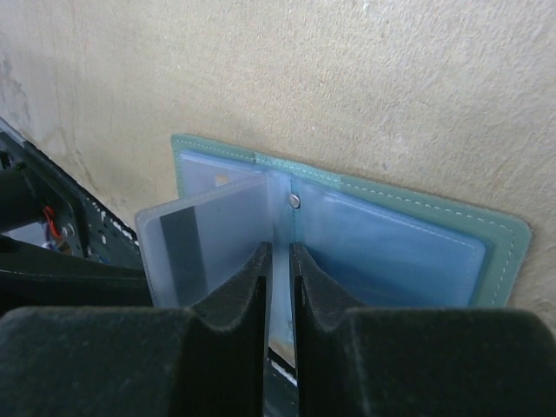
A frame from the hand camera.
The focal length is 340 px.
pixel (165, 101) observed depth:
17.8 cm
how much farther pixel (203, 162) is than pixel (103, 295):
3.8 cm
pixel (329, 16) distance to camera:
10.6 cm
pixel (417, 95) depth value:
9.9 cm
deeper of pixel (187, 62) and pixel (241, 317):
pixel (187, 62)
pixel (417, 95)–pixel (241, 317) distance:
7.8 cm
